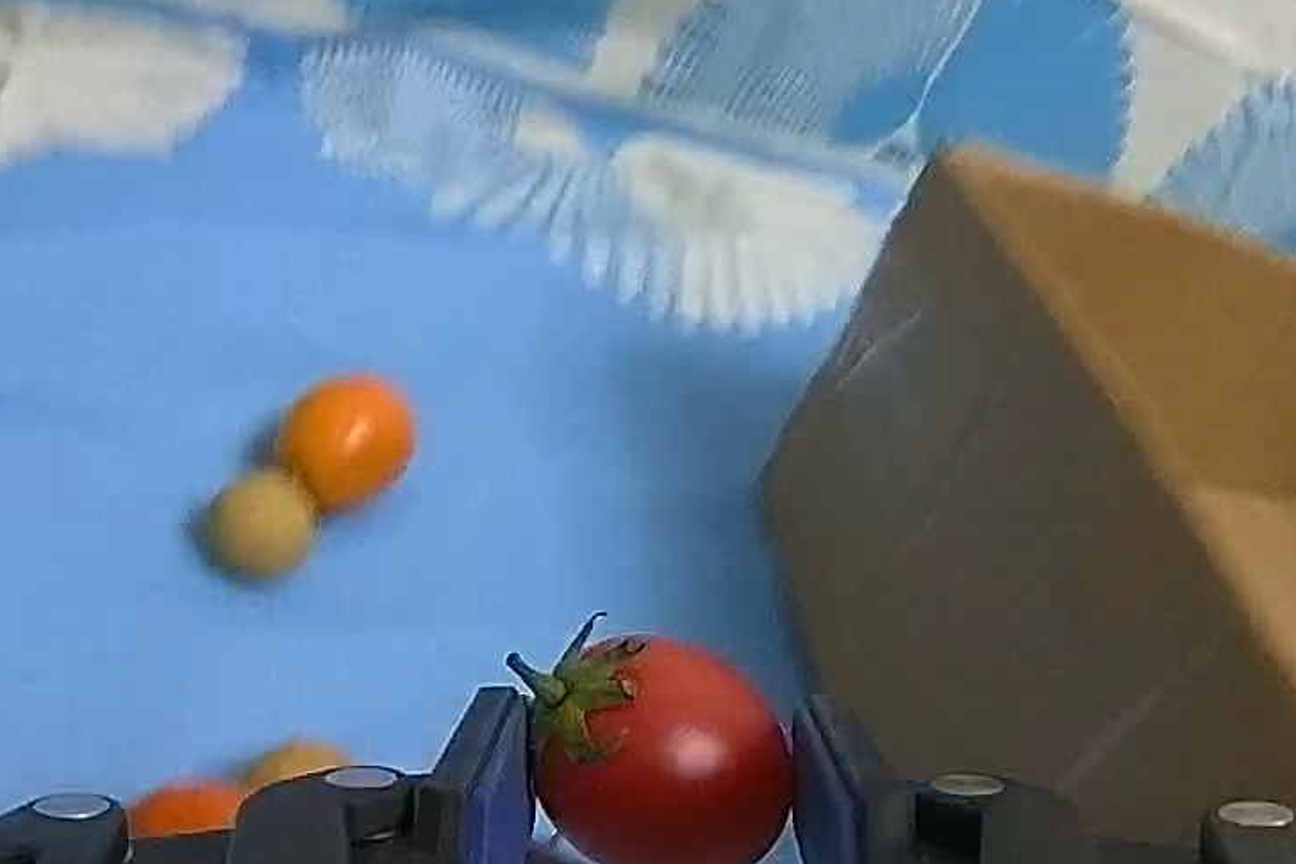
In the picture, if the small orange fruit located at (345, 438) slid a little to the right, would the sideways gap between the small orange fruit located at (345, 438) and the red tomato located at (663, 768) widen?
no

If the tan round fruit located at (265, 518) is dragged toward the red tomato located at (663, 768), which side of the tan round fruit located at (265, 518) trails, right or left?
left

Rotating the image by a half turn, which half holds the tan round fruit located at (265, 518), right or left?
right

